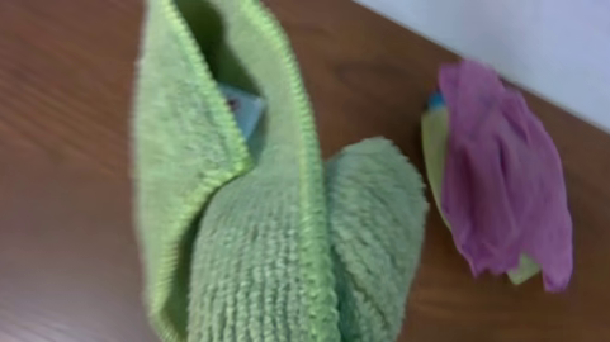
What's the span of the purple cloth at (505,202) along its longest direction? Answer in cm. 22.7
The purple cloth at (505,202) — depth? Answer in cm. 43.6
